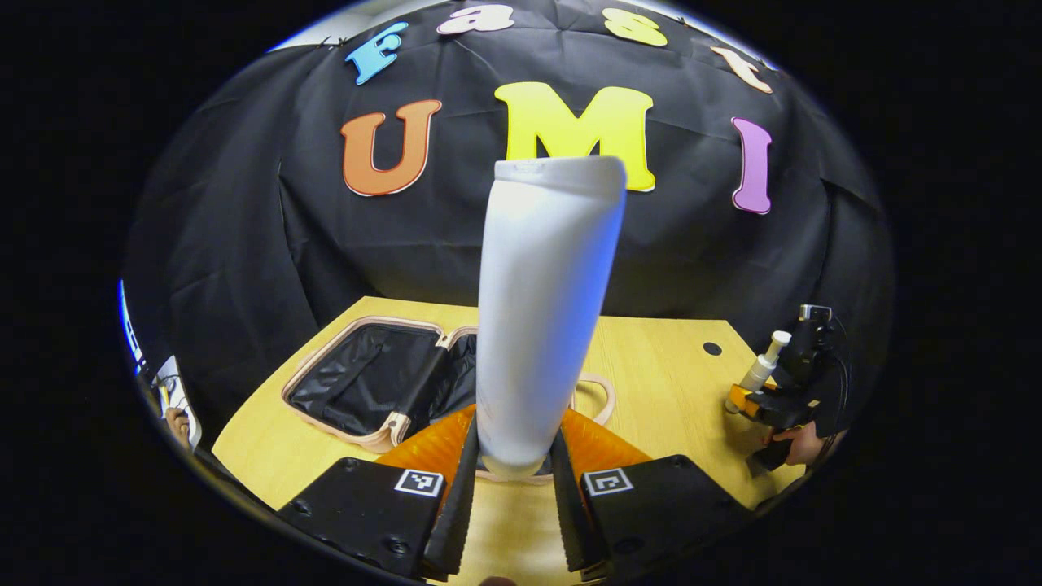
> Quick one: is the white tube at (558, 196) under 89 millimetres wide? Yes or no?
Yes.
